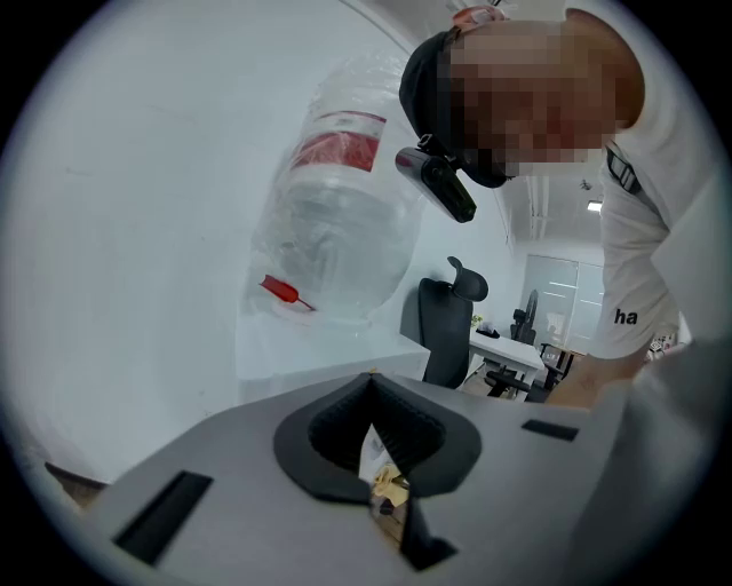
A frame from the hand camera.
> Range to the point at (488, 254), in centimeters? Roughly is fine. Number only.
145
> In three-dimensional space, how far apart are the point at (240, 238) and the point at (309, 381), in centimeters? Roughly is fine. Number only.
30
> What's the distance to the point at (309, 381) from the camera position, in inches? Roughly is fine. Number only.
5
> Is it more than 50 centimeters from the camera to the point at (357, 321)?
no
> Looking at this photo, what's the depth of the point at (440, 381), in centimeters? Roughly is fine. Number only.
69
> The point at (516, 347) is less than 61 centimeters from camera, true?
no
